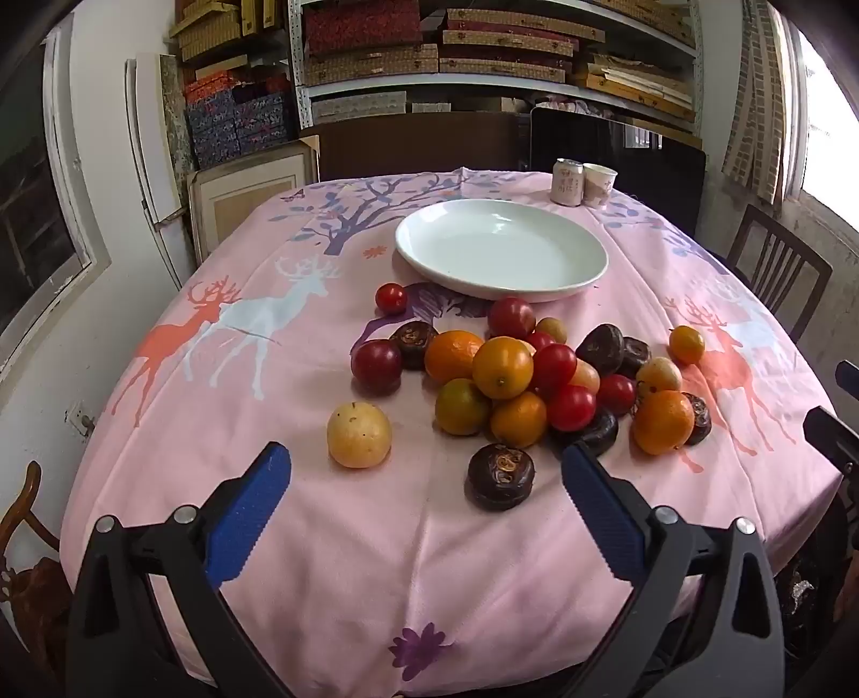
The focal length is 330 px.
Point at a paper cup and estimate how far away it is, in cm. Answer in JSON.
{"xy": [597, 177], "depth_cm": 51.3}
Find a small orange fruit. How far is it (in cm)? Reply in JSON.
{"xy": [502, 369], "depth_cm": 17.8}
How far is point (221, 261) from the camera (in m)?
0.423
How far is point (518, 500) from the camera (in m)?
0.167
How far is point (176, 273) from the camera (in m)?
1.180
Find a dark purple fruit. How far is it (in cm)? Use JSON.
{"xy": [499, 481], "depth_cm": 16.8}
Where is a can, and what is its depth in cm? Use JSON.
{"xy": [568, 173], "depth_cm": 52.1}
